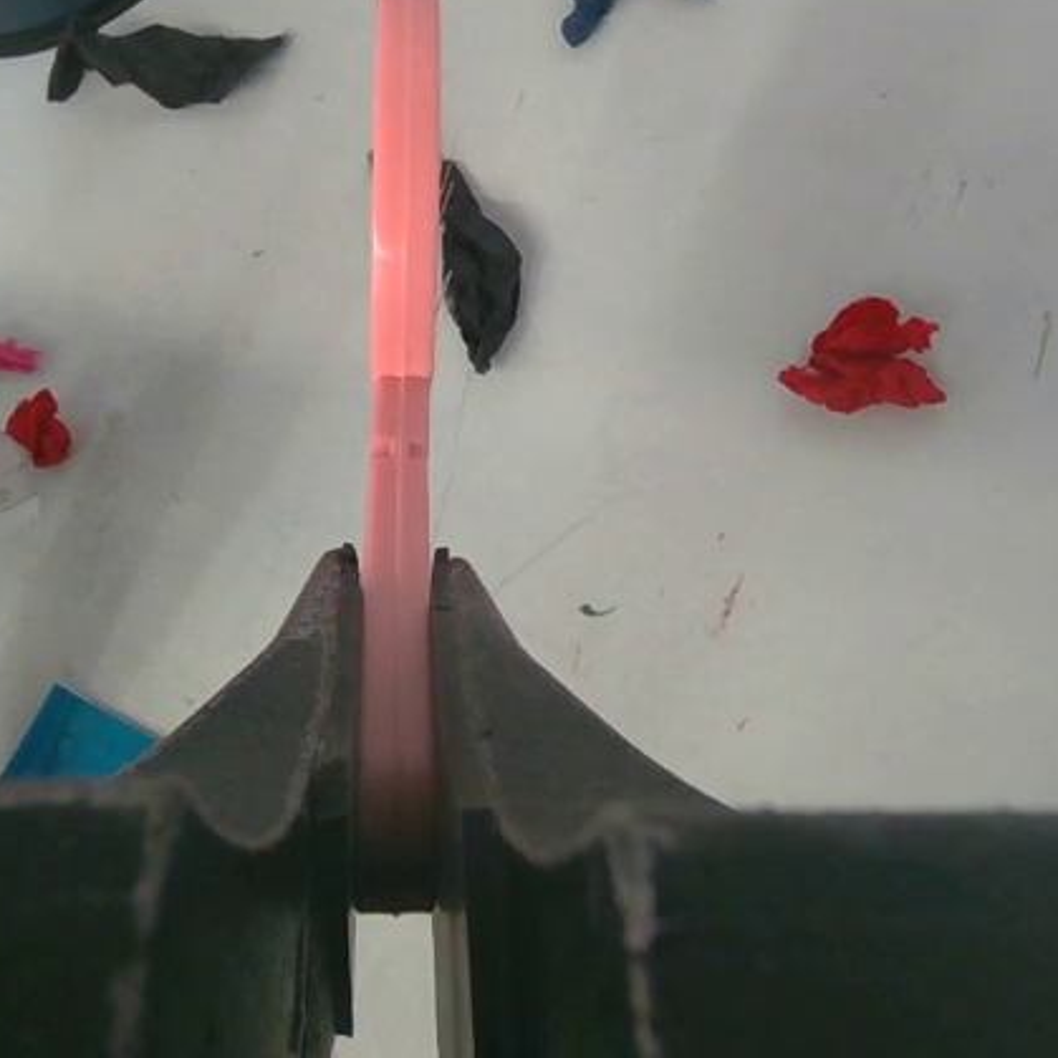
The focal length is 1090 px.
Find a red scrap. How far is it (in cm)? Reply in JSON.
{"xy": [859, 374], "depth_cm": 37.8}
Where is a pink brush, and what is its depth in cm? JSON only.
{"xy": [397, 773], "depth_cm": 10.9}
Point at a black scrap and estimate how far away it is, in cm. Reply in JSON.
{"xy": [183, 66], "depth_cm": 55.6}
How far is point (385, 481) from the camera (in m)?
0.145
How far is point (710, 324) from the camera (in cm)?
41.7
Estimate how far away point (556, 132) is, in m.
0.479
